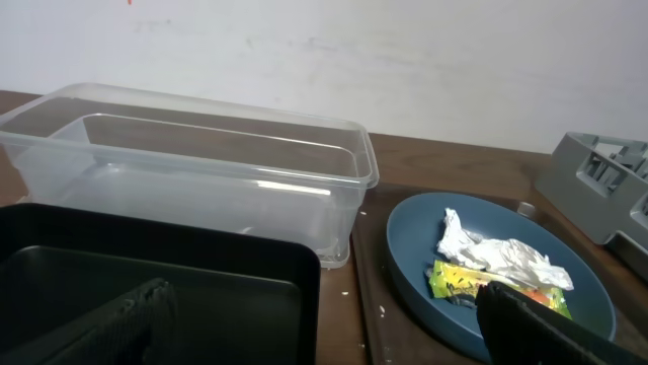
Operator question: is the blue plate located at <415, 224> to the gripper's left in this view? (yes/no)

no

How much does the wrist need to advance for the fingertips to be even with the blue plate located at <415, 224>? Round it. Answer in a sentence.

In the gripper's forward direction, the gap from the tips to the blue plate located at <415, 224> measures 0.24 metres.

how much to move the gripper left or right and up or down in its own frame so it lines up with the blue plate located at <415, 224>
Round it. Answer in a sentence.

The alignment correction needed for the blue plate located at <415, 224> in the gripper's frame is 0.10 metres right and 0.13 metres down.

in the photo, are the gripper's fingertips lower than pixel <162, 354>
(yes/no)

No.

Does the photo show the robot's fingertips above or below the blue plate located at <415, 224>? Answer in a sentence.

In the photo, the robot's fingertips are below the blue plate located at <415, 224>.

